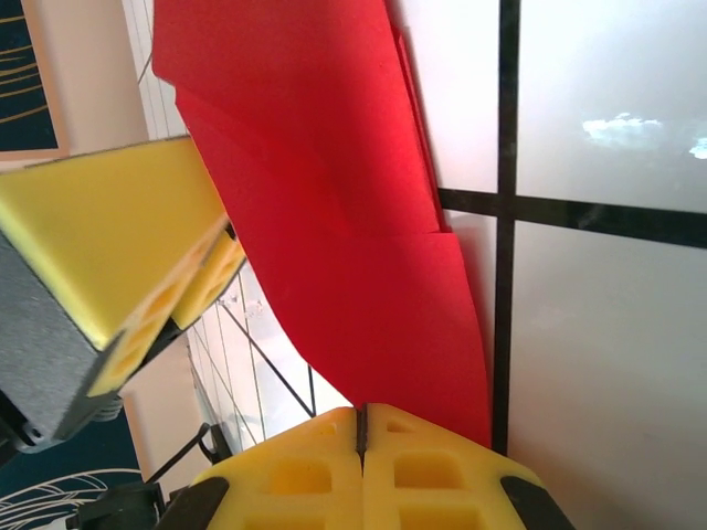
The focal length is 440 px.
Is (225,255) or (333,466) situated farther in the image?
(225,255)

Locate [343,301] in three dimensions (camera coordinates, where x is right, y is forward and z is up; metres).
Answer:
(-0.002, 0.105, -0.008)

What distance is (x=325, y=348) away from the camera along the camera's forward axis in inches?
4.35

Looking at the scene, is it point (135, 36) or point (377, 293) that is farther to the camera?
point (135, 36)

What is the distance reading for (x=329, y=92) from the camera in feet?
0.313

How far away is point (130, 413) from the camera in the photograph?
69.5cm

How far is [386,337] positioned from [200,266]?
0.052 m

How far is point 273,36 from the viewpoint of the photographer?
0.099 metres

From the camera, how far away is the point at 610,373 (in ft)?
0.199

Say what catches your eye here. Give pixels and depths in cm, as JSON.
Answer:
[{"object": "paper", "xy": [333, 221], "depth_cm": 10.3}]

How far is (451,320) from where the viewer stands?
8.6 centimetres

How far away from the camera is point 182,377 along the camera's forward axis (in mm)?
718

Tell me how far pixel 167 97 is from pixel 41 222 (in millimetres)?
337

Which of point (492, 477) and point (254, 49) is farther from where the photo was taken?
point (254, 49)

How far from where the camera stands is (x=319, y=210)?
0.104 metres

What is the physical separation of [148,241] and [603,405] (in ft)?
0.261

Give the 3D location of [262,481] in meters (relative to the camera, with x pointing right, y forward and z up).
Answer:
(-0.014, 0.066, -0.032)

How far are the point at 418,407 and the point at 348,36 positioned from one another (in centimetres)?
8.0
